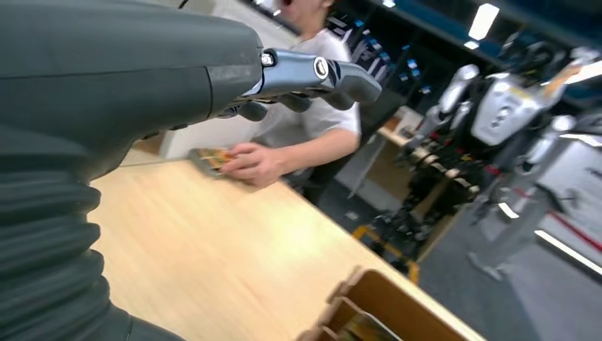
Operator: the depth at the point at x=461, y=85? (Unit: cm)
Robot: ~188 centimetres
